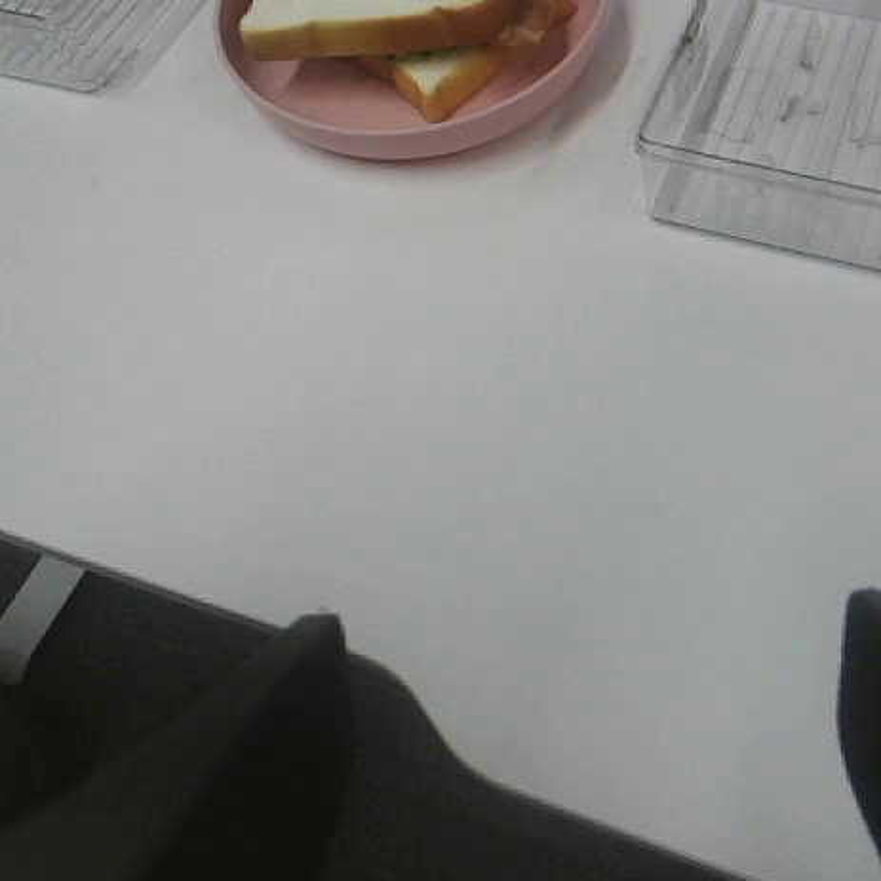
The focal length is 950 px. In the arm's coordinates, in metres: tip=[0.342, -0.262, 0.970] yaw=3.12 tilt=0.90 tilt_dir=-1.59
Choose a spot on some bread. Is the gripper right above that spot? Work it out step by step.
Bread: pixel (280, 29)
Going straight down, the gripper lands at: (566, 869)
Gap right in the image ≈ -0.135 m
Gap up in the image ≈ 0.360 m
Image right, in the arm's axes = (cos(yaw), sin(yaw)) = (cos(3.12), sin(3.12)) = (-1.000, 0.022)
Image up, in the arm's axes = (-sin(yaw), cos(yaw)) = (-0.022, -1.000)
Move = gap right * image right + gap up * image up = -0.135 * (-1.000, 0.022) + 0.360 * (-0.022, -1.000) = (0.127, -0.363) m
New position = tip + move = (0.342, -0.262) + (0.127, -0.363) = (0.469, -0.625) m
Distance to move = sqrt(0.127^2 + (-0.363)^2) = 0.385 m
Lined up (within 0.02 m)? 0.385 >= 0.02, so no
